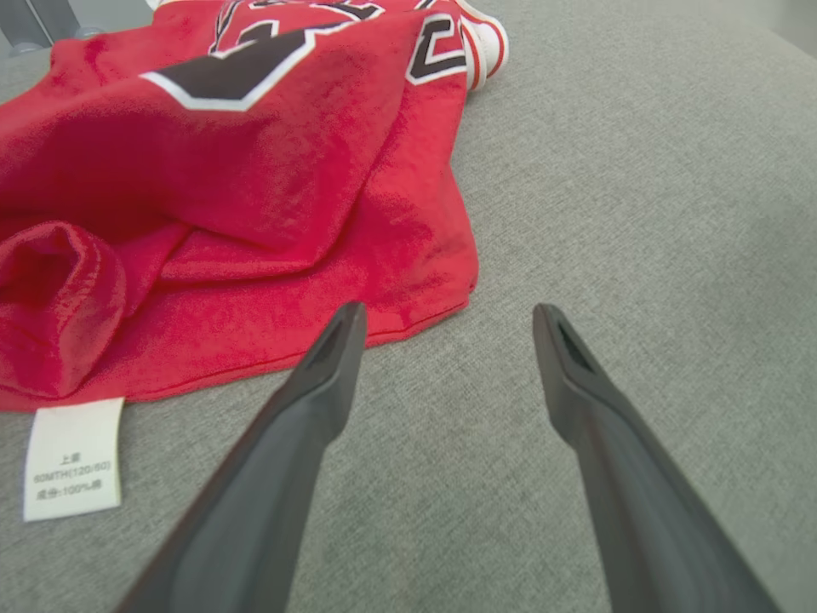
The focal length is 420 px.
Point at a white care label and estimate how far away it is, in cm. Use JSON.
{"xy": [71, 465], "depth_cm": 11.6}
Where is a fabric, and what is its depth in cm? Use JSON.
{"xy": [688, 209], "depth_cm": 22.4}
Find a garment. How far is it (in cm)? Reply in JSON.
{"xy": [147, 222], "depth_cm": 13.6}
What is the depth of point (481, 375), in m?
0.15
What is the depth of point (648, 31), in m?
0.34
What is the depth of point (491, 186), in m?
0.20
